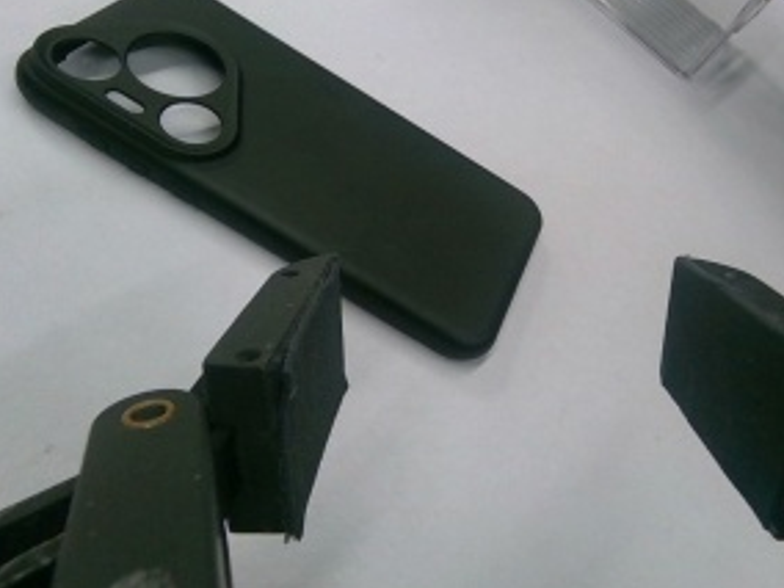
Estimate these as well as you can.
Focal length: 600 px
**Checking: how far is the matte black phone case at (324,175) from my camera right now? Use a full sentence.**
The matte black phone case at (324,175) is at a depth of 0.194 m.

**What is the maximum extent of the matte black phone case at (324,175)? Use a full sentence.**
The true length of the matte black phone case at (324,175), not its pixel size, is 0.160 m.

